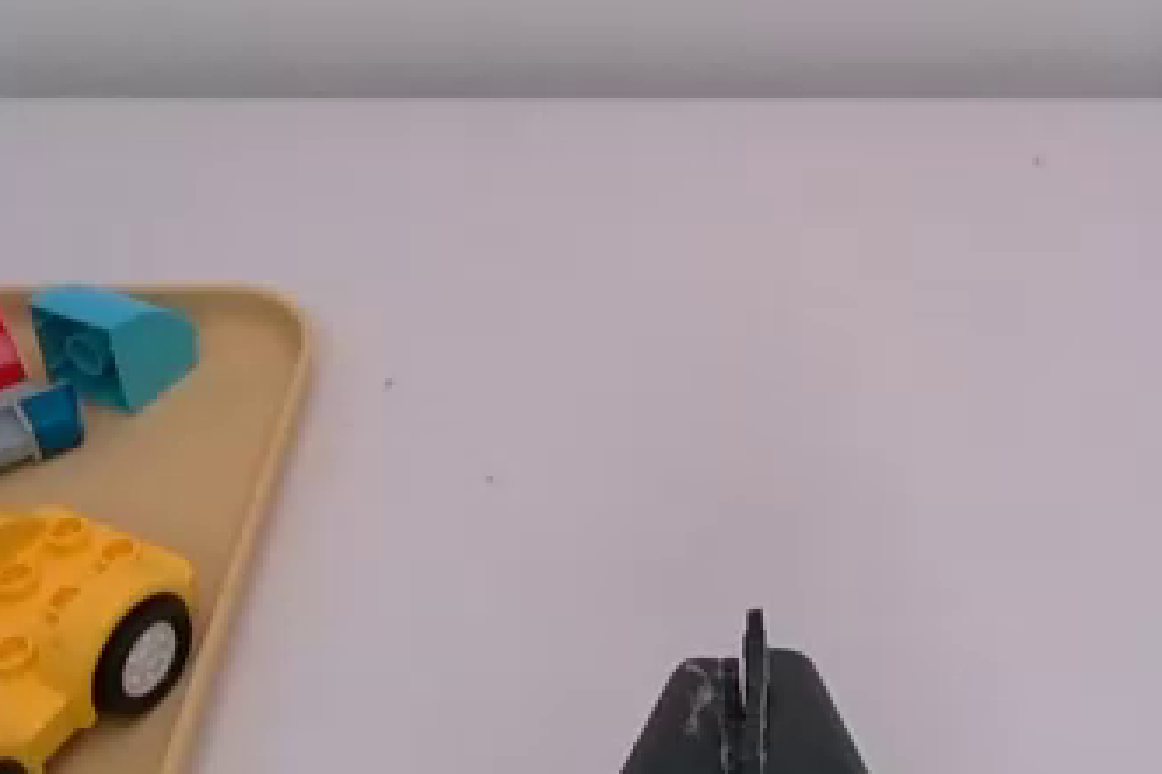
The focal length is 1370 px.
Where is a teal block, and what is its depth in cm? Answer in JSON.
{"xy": [124, 348], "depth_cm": 38.6}
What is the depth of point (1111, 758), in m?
0.306
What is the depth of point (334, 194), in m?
0.499
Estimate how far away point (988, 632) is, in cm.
33.6
